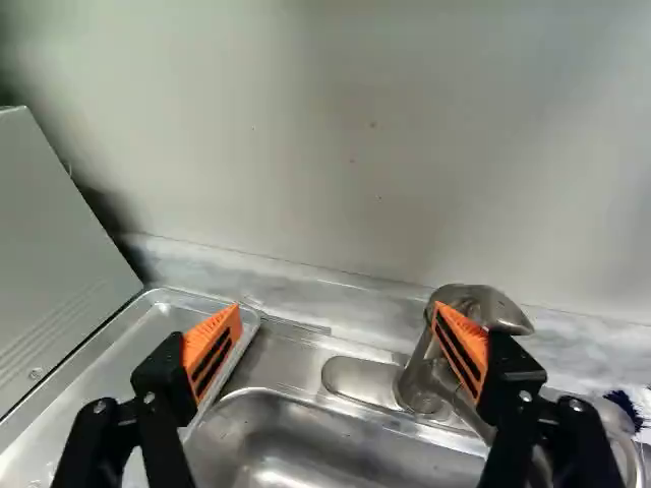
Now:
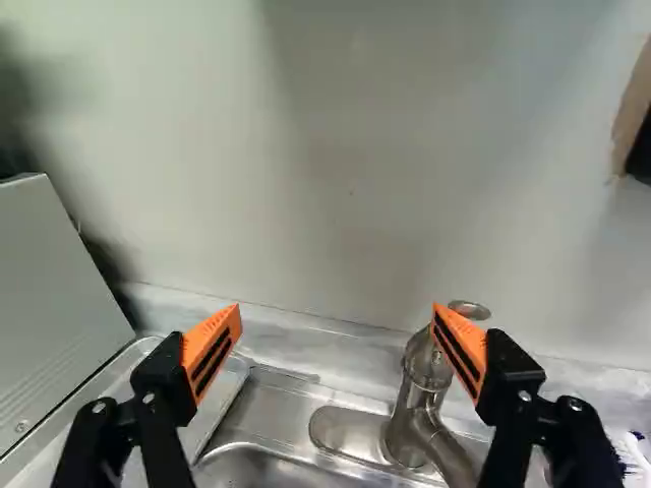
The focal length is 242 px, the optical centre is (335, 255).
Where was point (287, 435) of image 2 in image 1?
[299, 381]
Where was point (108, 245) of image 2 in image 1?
[105, 193]
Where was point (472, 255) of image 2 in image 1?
[508, 201]
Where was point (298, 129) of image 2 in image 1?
[313, 40]
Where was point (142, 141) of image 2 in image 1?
[130, 65]
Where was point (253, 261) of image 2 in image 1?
[261, 209]
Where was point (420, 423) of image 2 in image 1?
[441, 373]
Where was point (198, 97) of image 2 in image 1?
[192, 1]
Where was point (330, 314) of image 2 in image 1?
[343, 267]
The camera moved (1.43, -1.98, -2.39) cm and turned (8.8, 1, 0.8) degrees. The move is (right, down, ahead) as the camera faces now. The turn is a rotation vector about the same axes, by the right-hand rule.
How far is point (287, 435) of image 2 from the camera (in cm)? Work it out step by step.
In image 1: (299, 381)
Lens distortion: small
With the camera's turn undone = (299, 381) rotated by (-8.8, -1, -0.8) degrees = (293, 434)
Disparity in x = 293 - 287 = 6 px, too small to triangulate
Depth ~ 32.8 cm
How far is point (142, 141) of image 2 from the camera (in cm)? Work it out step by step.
In image 1: (130, 65)
Lens distortion: too large to triangulate
Depth ~ 31.1 cm
